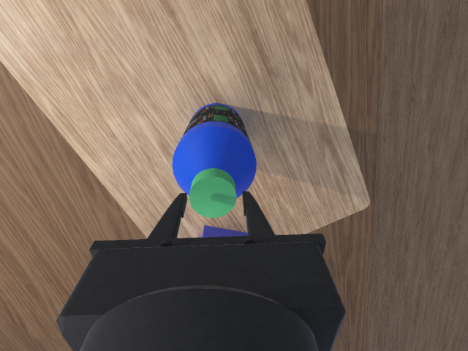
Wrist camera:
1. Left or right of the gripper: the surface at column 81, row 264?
left
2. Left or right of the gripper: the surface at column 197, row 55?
left
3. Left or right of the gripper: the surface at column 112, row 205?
left
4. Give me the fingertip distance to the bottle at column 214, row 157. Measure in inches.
about 1.3in
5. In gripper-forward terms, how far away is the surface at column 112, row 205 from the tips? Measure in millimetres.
about 157mm
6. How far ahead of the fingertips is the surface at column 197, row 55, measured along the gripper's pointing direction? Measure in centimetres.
about 18.1cm
